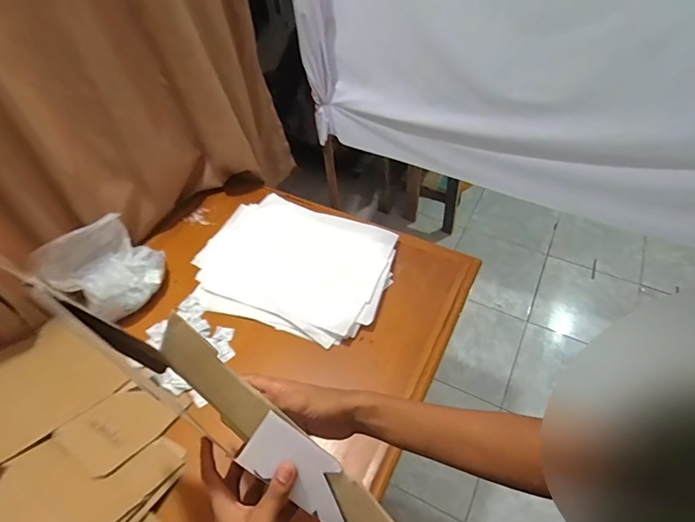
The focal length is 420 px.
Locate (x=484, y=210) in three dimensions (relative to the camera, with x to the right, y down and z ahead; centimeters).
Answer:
(67.8, -24.8, 205.1)

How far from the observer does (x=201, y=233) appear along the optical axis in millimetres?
1105

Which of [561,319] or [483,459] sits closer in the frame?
[483,459]

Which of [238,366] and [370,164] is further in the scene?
[370,164]

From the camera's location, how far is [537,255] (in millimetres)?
1958

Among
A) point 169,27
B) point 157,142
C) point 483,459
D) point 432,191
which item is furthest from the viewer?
point 432,191

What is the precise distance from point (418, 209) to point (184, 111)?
4.360ft

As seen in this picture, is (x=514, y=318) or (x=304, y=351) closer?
(x=304, y=351)

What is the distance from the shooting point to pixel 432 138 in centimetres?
121.0

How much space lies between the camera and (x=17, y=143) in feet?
2.497

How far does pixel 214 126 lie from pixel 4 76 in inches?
15.60

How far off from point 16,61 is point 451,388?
4.965ft

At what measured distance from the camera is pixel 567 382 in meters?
1.655

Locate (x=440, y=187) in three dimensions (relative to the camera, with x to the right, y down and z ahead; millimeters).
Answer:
(432, -339, 1929)

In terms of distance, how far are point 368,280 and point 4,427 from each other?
691 millimetres

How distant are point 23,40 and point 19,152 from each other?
0.182 m

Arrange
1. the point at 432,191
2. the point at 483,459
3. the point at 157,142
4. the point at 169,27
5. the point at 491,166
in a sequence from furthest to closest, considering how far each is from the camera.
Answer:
the point at 432,191 → the point at 491,166 → the point at 157,142 → the point at 169,27 → the point at 483,459

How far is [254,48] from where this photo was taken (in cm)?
110.8

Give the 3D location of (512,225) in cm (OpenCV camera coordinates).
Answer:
(81.1, -17.3, 202.4)

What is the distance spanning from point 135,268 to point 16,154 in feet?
0.990

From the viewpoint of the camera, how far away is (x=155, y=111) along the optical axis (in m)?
0.942

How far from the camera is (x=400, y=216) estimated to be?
2.187 m

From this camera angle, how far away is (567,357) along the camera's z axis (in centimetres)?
166.6
